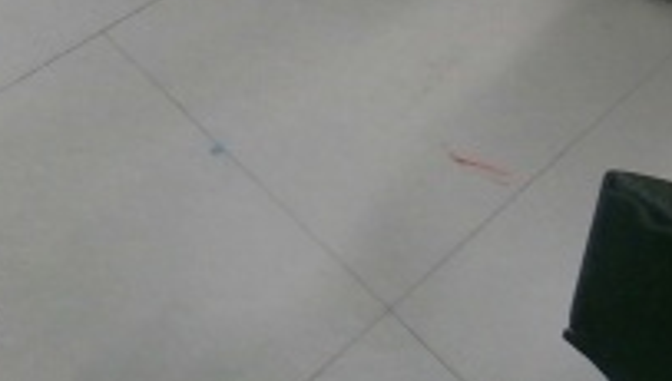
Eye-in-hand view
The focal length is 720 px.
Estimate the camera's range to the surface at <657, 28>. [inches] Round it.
roughly 8 inches
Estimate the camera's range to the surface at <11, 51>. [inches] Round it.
roughly 6 inches
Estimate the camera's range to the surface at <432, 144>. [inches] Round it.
roughly 7 inches
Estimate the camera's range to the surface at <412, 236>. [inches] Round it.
roughly 6 inches
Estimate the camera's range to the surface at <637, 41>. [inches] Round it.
roughly 8 inches
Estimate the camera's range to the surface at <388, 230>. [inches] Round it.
roughly 6 inches
